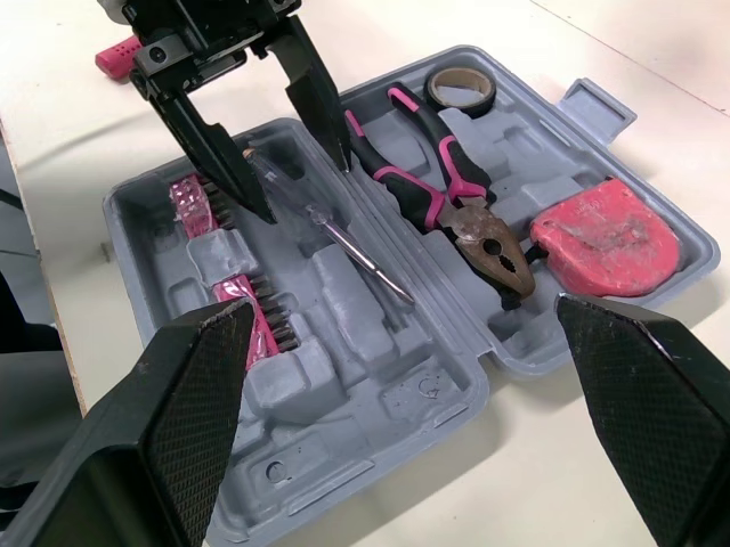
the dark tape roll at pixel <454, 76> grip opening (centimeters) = 4.4
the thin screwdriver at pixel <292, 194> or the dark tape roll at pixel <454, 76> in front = thin screwdriver
